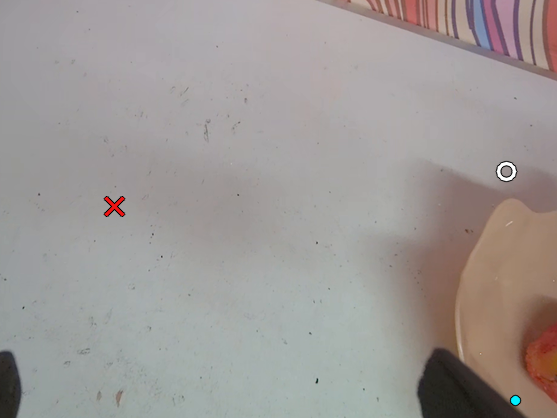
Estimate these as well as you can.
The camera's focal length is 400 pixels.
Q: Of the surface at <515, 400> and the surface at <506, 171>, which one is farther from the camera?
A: surface at <506, 171>
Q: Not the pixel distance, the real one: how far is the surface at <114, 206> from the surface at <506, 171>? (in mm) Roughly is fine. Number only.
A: 370
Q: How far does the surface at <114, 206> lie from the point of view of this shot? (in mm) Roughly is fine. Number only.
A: 302
